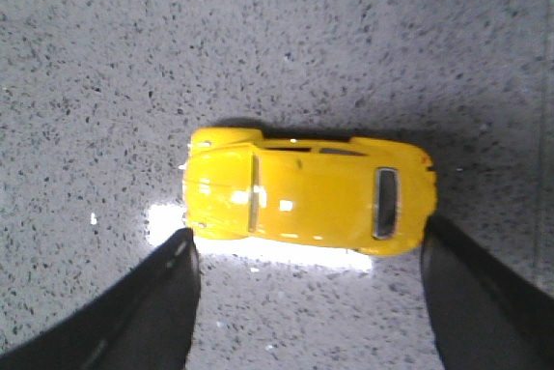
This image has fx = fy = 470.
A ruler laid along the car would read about 4.0 inches.
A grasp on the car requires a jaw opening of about 1.6 inches.
